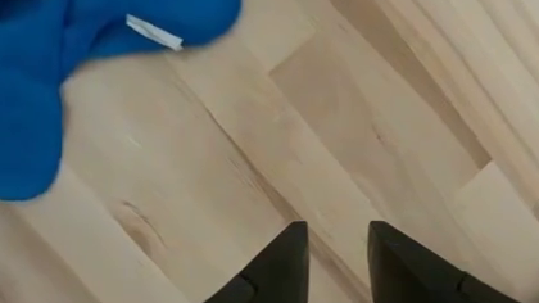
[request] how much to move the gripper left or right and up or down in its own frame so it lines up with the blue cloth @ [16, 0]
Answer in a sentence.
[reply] The gripper should go 18.1 centimeters left and 6.1 centimeters up.
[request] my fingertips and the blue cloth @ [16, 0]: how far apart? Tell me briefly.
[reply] Around 25.2 centimeters, I'd say.
